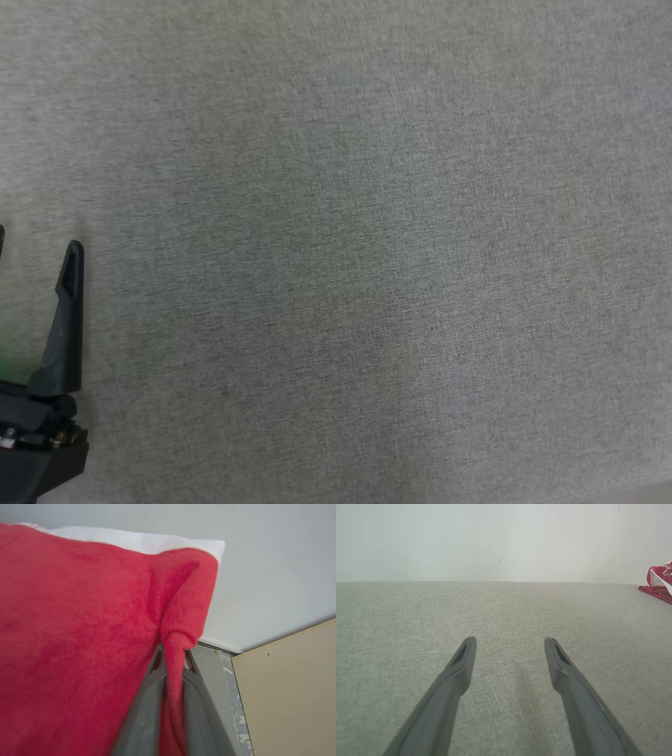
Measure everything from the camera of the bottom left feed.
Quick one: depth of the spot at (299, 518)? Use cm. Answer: approximately 35.6 cm
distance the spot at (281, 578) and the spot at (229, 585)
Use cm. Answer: approximately 16.6 cm
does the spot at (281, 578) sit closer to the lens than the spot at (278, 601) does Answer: yep
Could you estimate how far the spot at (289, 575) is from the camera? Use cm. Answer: approximately 51.1 cm
